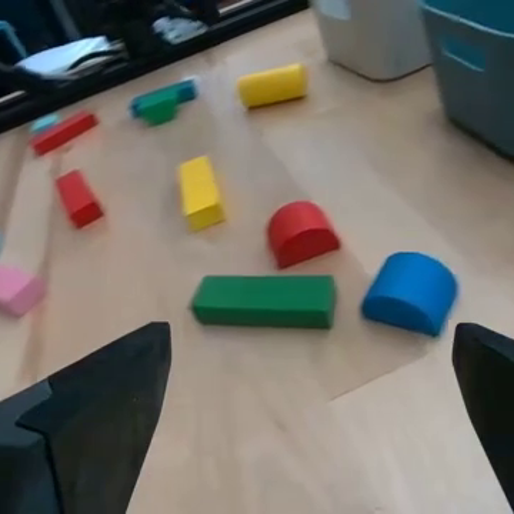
If the photo were rotated 180 degrees, which side of the blue half-round block seen at (x=410, y=299) would the red block seen at (x=301, y=234) be on, right or left? Right
If I put my fingers on the left side of the blue half-round block seen at (x=410, y=299), from the camera's view, are they between the blue half-round block seen at (x=410, y=299) and the green bar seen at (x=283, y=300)? Yes
